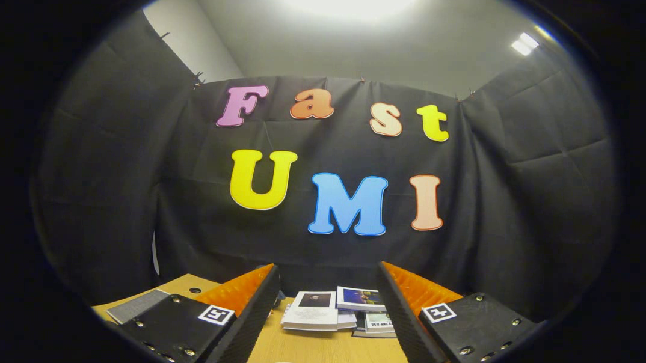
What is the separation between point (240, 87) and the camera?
1.061 m

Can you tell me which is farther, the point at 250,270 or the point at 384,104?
the point at 384,104

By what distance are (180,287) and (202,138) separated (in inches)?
36.48

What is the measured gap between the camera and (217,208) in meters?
0.886

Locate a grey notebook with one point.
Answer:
[136, 305]

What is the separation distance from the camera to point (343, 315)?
0.503m

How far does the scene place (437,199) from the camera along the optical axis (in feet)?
2.839

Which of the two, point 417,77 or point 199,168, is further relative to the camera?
point 417,77

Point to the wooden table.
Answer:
[323, 350]

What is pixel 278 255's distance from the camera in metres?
0.841

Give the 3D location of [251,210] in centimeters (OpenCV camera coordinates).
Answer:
(-34.3, 15.7, 88.8)

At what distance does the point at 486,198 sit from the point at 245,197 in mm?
1200

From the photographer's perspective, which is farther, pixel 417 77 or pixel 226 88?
pixel 417 77

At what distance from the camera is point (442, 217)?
839 millimetres

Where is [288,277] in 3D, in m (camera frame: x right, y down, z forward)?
(-0.166, 0.517, 0.815)

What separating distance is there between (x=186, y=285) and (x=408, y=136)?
4.664ft

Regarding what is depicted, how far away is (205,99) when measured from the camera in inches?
40.65

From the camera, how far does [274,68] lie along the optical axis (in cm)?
229.3

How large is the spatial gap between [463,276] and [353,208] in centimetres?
72.2
